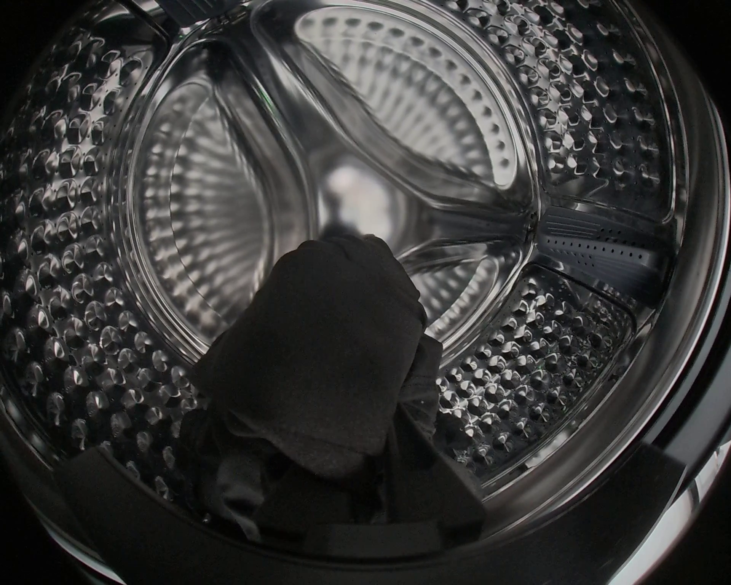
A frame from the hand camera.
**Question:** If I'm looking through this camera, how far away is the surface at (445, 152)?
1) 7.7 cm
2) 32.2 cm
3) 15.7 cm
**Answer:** 3

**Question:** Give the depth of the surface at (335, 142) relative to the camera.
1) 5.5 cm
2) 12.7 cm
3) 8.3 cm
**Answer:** 2

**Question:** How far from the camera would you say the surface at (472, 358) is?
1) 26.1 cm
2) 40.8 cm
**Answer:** 1

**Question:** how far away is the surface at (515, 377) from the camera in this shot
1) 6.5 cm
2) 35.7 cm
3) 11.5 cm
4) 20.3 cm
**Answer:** 4

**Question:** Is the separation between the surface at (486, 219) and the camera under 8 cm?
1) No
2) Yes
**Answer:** 1

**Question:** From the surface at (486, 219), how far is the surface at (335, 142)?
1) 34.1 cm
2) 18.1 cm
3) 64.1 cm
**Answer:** 2

